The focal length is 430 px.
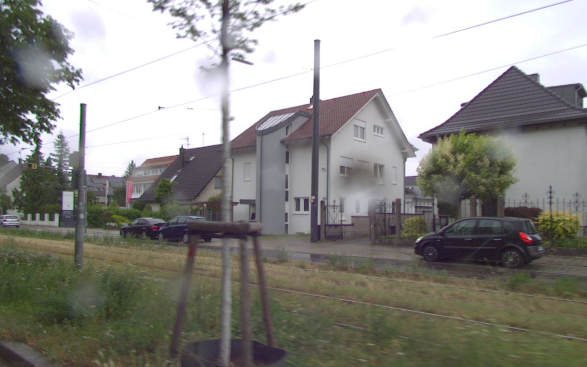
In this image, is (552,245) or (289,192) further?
(289,192)

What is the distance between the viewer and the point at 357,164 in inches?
1291

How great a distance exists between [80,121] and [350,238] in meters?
19.6

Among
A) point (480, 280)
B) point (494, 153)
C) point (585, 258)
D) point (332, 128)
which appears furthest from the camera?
point (332, 128)

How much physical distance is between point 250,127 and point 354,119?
439 inches

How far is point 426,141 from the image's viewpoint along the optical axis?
92.6ft

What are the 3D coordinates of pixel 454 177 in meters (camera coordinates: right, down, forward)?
(8.54, -0.30, 22.77)

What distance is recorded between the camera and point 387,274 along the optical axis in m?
11.1

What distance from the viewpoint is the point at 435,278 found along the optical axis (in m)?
10.2

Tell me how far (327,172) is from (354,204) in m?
3.84

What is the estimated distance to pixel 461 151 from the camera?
20858 mm

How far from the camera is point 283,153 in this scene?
31.9 m

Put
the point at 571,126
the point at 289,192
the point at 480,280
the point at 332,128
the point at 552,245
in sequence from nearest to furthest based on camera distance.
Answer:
the point at 480,280 < the point at 552,245 < the point at 571,126 < the point at 332,128 < the point at 289,192

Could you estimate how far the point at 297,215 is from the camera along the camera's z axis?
104 feet

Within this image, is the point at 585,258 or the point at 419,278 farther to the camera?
the point at 585,258

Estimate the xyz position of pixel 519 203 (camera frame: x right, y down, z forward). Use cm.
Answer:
(1290, 113, 2452)

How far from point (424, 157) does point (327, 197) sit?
8.70 metres

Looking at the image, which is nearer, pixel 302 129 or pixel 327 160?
pixel 327 160

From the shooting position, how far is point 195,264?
1255cm

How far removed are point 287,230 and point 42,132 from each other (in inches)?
911

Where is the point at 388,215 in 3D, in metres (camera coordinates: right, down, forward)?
(6.69, 2.15, 29.91)

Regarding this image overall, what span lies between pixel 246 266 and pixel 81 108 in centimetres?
602

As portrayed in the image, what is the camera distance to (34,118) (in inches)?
412
